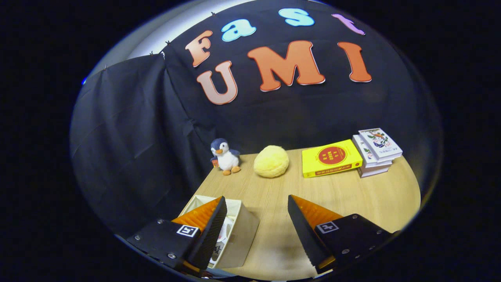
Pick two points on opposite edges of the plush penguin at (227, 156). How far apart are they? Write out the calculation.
Real span ~ 14.2 cm
Edges: (213, 156), (238, 156)
Span in pixels = 238 - 213 = 25 px
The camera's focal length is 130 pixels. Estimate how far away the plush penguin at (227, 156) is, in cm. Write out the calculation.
Depth = focal length * real span / span in pixels = 130 * 14.2 / 25 = 73.8 cm
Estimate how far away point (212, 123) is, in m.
0.94
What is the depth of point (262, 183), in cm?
55.4
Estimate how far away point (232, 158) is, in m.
0.68
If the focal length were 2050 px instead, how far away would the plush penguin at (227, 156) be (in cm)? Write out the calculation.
Depth = focal length * real span / span in pixels = 2050 * 14.2 / 25 = 1164.4 cm
